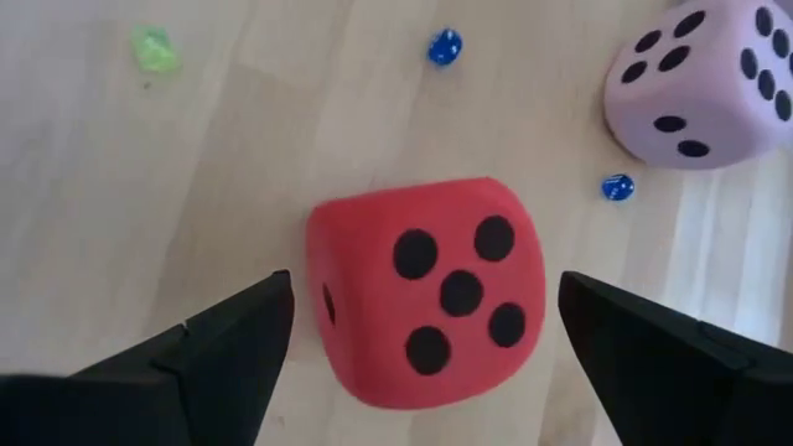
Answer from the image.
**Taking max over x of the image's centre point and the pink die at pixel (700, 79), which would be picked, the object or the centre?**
the object

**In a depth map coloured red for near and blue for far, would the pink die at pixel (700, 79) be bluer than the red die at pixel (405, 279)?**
yes

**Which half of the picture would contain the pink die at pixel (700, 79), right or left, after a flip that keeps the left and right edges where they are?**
right

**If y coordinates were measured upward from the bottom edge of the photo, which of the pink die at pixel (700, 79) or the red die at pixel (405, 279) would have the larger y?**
the pink die

